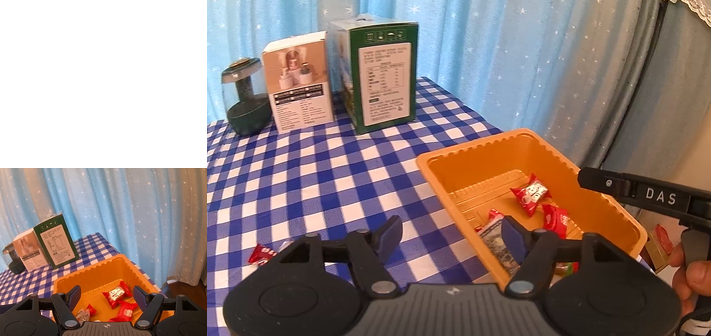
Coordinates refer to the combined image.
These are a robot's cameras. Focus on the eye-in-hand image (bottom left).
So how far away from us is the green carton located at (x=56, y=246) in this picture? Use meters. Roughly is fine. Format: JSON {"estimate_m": 0.46}
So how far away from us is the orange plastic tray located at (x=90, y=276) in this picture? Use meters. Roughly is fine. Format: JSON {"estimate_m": 0.33}
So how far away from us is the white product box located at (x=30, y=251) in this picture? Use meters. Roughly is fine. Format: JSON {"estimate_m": 0.51}
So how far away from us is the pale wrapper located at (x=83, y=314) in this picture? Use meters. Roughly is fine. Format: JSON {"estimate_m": 0.23}
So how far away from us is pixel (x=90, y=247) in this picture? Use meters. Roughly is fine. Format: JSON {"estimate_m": 0.58}
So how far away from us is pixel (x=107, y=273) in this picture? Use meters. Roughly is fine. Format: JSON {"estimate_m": 0.34}
